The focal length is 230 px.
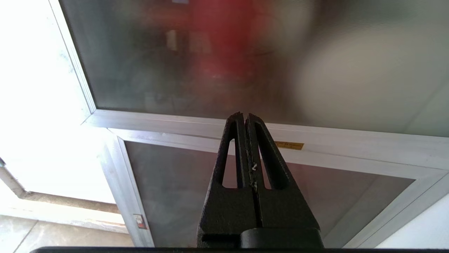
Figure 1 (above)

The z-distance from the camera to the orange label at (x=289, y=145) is 379 millimetres.
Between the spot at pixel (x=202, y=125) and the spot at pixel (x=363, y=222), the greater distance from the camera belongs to the spot at pixel (x=363, y=222).
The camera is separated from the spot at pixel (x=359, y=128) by 359 millimetres.
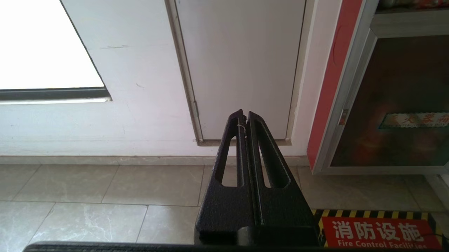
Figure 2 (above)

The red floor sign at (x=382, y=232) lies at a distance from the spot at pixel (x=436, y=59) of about 846 millimetres.
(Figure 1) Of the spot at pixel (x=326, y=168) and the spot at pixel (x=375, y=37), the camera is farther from the spot at pixel (x=326, y=168).
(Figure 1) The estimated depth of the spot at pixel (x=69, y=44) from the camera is 313 millimetres.
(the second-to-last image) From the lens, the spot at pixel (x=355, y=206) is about 484 millimetres away.
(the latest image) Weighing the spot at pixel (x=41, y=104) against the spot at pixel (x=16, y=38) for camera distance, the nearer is the spot at pixel (x=16, y=38).
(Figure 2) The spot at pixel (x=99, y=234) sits 1245 millimetres from the camera.
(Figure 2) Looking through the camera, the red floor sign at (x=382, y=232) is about 1131 millimetres away.
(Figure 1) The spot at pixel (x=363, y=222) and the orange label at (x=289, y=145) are 321 millimetres apart.
